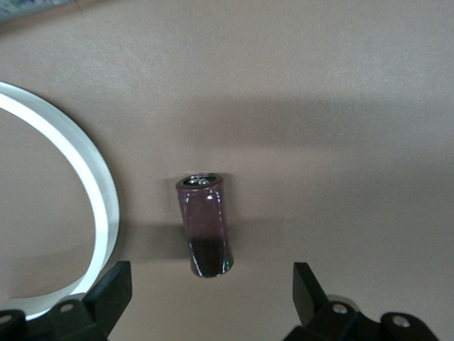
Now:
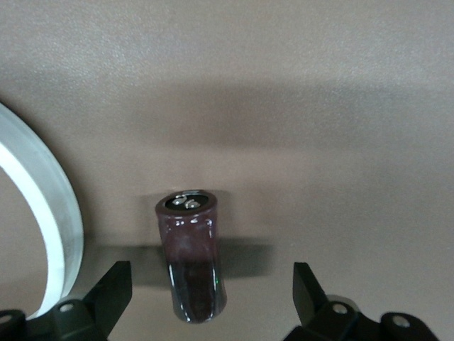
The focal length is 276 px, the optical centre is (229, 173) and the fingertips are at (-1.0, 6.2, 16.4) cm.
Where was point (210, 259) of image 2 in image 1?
[219, 224]
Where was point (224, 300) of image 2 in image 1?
[231, 259]
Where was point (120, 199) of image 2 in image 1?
[147, 182]
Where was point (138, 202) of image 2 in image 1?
[161, 184]
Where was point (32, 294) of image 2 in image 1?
[79, 264]
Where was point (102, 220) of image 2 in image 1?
[133, 201]
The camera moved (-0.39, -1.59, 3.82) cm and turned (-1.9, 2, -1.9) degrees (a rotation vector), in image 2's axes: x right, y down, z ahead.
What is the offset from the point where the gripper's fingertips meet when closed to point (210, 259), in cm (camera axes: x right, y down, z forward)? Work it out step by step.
Match in image 1: (219, 224)
Lens distortion: small
With the camera's turn undone = (219, 224) rotated by (1.9, -2, 1.9) degrees = (208, 214)
Parallax in y = 214 − 259 = -45 px
Pixels from centre = 214 − 173 = 41 px
Depth = (focal length × move down − pixels from centre × move ahead) ÷ parallax = (276 × (-1.59) − 41 × 3.82) ÷ (-45) = (-438.84 − 156.62) ÷ (-45) = -595.46 ÷ (-45) = 13.2 cm
Right of the camera = (x − centre x) × depth ÷ focal length = (210 − 229) × 13.2 ÷ 276 = -0.9 cm
Down from the camera = (y − centre y) × depth ÷ focal length = (259 − 173) × 13.2 ÷ 276 = 4.1 cm
From the fingertips = (right, down, depth) − fingertips = (-0.9, 4.1, 13.2) − (-1.0, 6.2, 16.4) = (0.1, -2.1, -3.2) cm
Is that point where the fingertips would close? no
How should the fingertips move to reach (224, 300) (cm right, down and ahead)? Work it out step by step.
Match in image 1: (231, 259)
Lens distortion: small
With the camera's turn undone = (231, 259) rotated by (1.9, -2, 1.9) degrees = (219, 249)
Parallax in y = 249 − 300 = -51 px
Pixels from centre = 249 − 173 = 76 px
Depth = (focal length × move down − pixels from centre × move ahead) ÷ parallax = (276 × (-1.59) − 76 × 3.82) ÷ (-51) = (-438.84 − 290.32) ÷ (-51) = -729.16 ÷ (-51) = 14.3 cm
Right of the camera = (x − centre x) × depth ÷ focal length = (224 − 229) × 14.3 ÷ 276 = -0.3 cm
Down from the camera = (y − centre y) × depth ÷ focal length = (300 − 173) × 14.3 ÷ 276 = 6.6 cm
From the fingertips = (right, down, depth) − fingertips = (-0.3, 6.6, 14.3) − (-1.0, 6.2, 16.4) = (0.7, 0.4, -2.1) cm
Is that point where the fingertips would close? yes
